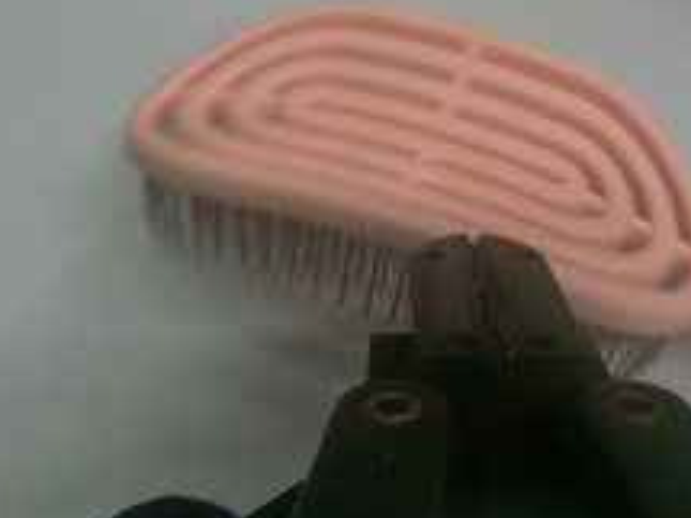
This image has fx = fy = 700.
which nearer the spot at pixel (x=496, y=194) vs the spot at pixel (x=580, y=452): spot at pixel (x=580, y=452)
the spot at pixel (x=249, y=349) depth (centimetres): 15
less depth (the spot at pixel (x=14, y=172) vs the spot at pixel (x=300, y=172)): spot at pixel (x=300, y=172)
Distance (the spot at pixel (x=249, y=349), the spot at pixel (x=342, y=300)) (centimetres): 2
